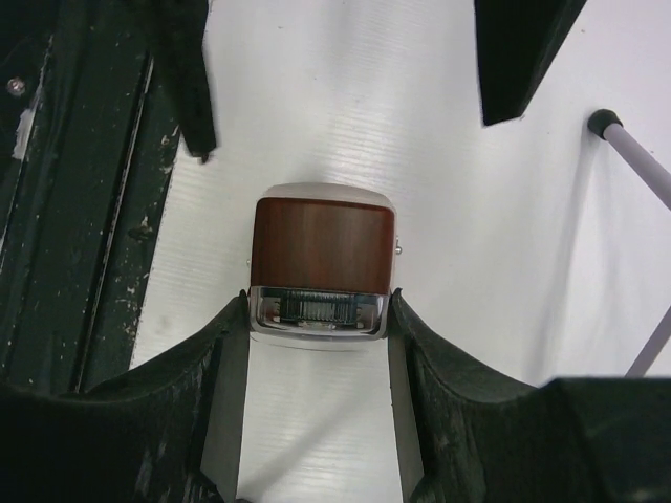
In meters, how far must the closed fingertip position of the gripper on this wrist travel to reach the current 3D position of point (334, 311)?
0.039

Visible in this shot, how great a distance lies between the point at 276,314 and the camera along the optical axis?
4.36 inches

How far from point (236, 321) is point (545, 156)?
1.031 feet

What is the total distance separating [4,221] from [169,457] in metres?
0.298

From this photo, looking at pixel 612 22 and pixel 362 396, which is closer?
pixel 362 396

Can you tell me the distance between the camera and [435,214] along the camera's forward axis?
1.063ft

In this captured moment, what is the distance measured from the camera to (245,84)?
1.010ft

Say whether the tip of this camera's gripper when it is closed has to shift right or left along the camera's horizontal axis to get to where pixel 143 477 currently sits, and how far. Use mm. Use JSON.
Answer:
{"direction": "left", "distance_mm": 24}

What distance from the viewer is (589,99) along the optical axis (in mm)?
348

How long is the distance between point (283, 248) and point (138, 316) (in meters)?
0.232

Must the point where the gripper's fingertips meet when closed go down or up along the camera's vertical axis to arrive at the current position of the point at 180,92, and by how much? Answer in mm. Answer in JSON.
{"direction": "up", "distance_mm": 52}

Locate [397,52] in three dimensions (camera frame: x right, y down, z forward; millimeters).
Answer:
(47, -160, 325)

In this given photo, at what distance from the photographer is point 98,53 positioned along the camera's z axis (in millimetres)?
294

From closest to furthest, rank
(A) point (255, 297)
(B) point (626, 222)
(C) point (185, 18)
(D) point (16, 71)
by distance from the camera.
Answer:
(C) point (185, 18)
(A) point (255, 297)
(D) point (16, 71)
(B) point (626, 222)

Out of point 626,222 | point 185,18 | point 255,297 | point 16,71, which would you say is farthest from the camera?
point 626,222

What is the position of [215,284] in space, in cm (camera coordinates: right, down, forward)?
(-8.9, 2.2, 29.9)

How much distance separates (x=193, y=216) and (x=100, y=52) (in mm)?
136

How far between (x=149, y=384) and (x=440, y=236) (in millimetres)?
277

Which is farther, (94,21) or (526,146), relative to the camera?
(526,146)

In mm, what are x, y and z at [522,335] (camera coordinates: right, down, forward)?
(148, 66, 330)

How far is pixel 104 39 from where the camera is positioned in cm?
29.5

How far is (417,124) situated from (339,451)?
0.258 meters

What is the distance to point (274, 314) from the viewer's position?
0.111 m

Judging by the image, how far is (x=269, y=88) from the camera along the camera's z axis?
31.0 cm

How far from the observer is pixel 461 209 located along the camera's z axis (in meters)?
0.327

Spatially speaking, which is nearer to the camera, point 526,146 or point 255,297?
point 255,297

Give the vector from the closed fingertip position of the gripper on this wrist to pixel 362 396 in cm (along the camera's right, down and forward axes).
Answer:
(2.4, 8.8, 16.1)
